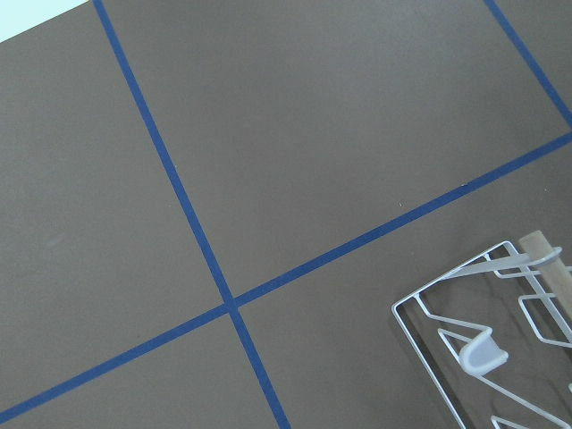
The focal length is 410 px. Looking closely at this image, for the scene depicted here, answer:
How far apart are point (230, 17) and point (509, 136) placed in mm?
339

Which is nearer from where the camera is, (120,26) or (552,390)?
(552,390)

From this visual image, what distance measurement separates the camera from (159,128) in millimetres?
463

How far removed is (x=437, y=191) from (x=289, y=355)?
224 millimetres

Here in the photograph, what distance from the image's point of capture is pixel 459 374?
0.391 metres

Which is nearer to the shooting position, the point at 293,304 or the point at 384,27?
the point at 293,304

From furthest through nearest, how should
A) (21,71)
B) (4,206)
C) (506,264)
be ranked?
(21,71) → (4,206) → (506,264)

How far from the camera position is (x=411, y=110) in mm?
448

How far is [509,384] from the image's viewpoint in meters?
0.386

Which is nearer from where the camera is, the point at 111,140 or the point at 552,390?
the point at 552,390

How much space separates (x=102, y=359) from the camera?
417 millimetres

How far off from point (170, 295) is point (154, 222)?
0.259 ft

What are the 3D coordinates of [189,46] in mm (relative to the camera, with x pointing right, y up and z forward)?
(-113, 198, 481)

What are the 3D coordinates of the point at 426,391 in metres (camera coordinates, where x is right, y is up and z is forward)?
(0.133, -0.165, 0.391)

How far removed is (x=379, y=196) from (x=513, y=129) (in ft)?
0.523

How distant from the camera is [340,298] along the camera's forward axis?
16.30 inches

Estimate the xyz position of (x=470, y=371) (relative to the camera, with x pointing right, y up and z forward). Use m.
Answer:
(0.109, -0.092, 0.245)

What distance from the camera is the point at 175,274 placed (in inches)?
16.91

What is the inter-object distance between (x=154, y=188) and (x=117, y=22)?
0.699ft

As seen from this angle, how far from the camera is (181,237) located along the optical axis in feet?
1.434

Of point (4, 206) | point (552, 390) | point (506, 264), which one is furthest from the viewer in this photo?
point (4, 206)

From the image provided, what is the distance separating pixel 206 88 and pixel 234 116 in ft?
0.160

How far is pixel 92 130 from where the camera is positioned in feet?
1.535
